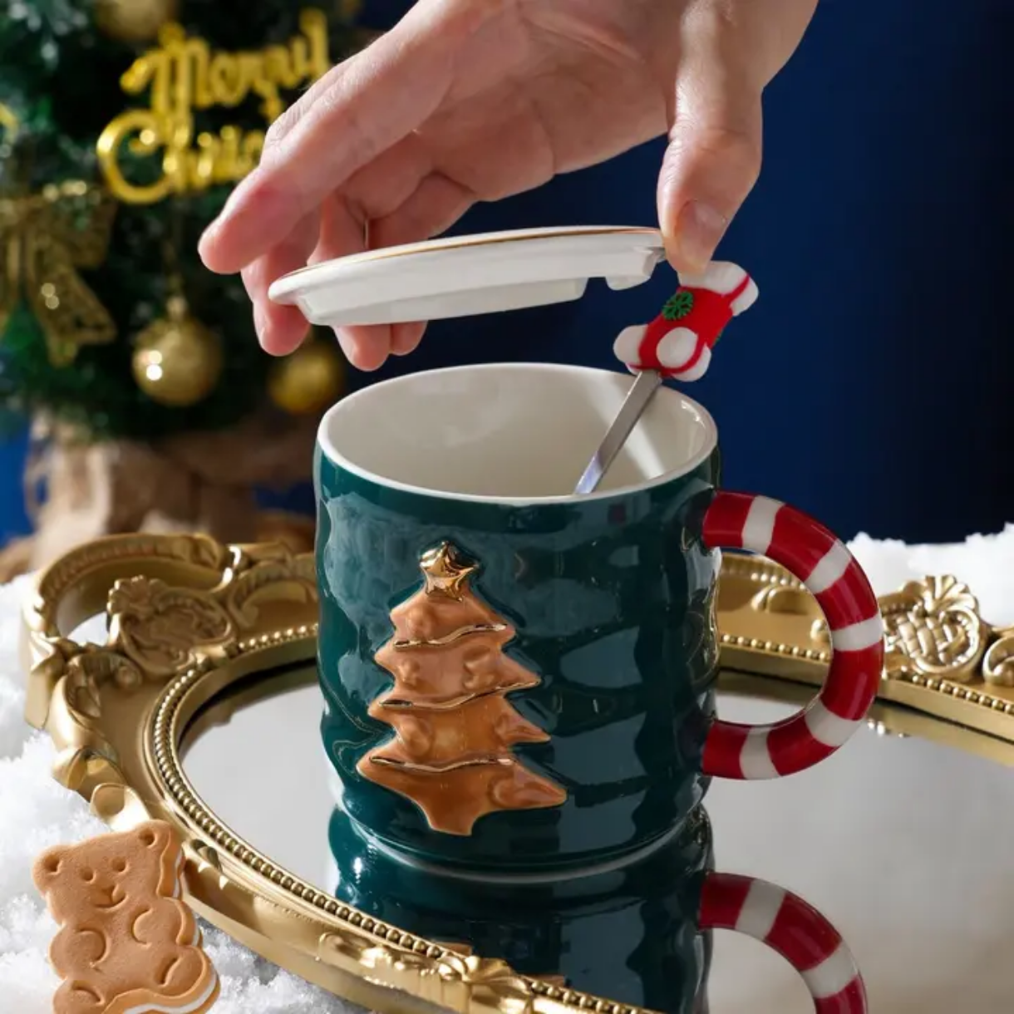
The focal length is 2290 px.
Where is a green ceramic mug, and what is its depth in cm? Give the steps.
Position in the image: (547, 620)
Endpoints: (319, 498), (823, 757)
Size in the image = √((823 - 319)² + (757 - 498)²) = 567 px
Real size ≈ 11.9 cm
Distance = focal length · real size / size in the image = 2290 · 11.9 / 567 = 48.1 cm
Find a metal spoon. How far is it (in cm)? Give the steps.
Position in the image: (671, 351)
Endpoints: (574, 491), (734, 266)
Size in the image = √((734 - 574)² + (491 - 266)²) = 276 px
Real size ≈ 6.1 cm
Distance = focal length · real size / size in the image = 2290 · 6.1 / 276 = 50.6 cm
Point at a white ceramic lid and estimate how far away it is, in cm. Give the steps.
Position in the image: (470, 275)
Endpoints: (275, 299), (662, 250)
Size in the image = √((662 - 275)² + (299 - 250)²) = 390 px
Real size ≈ 7.5 cm
Distance = focal length · real size / size in the image = 2290 · 7.5 / 390 = 44.0 cm
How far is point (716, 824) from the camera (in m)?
0.526
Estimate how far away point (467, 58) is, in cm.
60.1
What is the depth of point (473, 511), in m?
0.461
